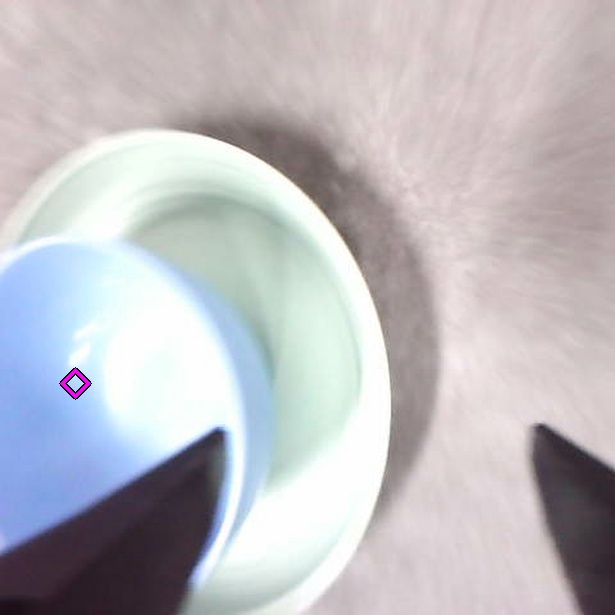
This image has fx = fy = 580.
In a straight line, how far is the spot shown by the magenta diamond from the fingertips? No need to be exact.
roughly 18 centimetres
